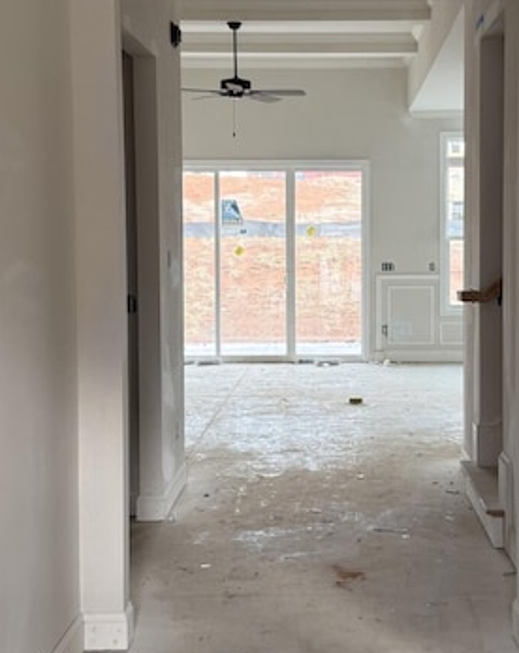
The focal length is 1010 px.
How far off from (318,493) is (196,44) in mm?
5212

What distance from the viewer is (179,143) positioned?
213 inches

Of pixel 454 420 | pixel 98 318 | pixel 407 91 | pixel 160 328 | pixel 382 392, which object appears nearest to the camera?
pixel 98 318

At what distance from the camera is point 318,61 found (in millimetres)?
10141

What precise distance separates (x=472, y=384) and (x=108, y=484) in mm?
2826

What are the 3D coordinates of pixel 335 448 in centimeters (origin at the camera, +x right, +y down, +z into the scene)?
(49, 77, 643)

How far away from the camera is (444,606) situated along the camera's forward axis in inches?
148

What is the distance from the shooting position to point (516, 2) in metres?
3.28

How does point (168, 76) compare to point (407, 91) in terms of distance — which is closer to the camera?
point (168, 76)

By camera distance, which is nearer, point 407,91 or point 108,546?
point 108,546

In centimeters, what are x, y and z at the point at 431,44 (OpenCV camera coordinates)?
(128, -210, 742)

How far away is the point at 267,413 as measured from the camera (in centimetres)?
777

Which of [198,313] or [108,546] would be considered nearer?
[108,546]

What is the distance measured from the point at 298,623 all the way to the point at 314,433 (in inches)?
130

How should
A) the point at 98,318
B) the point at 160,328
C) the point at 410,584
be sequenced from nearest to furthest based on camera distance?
the point at 98,318 → the point at 410,584 → the point at 160,328

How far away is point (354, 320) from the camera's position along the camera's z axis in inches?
420

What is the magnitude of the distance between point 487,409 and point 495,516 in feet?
3.80

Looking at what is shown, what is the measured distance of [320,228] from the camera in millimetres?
10566

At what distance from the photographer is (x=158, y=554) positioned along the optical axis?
4.45 metres

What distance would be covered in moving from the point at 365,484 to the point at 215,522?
1.01 meters

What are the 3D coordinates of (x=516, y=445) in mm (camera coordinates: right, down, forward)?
(960, 442, 3726)

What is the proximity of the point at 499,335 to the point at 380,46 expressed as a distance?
473cm

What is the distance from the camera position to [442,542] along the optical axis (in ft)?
14.7
